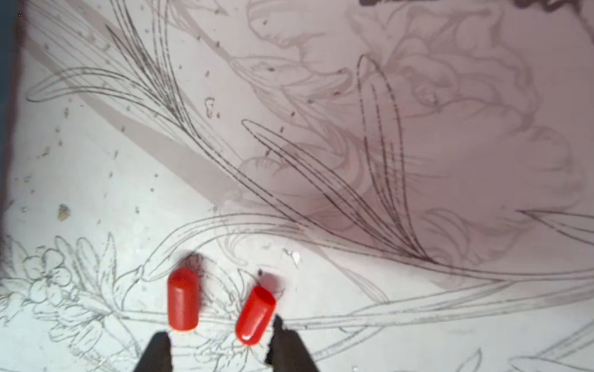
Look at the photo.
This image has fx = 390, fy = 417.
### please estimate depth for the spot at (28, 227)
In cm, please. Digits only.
14.1

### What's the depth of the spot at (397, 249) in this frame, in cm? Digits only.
13.8

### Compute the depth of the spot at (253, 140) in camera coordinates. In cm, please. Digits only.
13.1

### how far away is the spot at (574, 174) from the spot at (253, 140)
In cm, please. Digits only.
9.3

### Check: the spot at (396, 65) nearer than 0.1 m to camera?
No.

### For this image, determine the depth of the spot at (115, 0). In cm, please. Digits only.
12.0

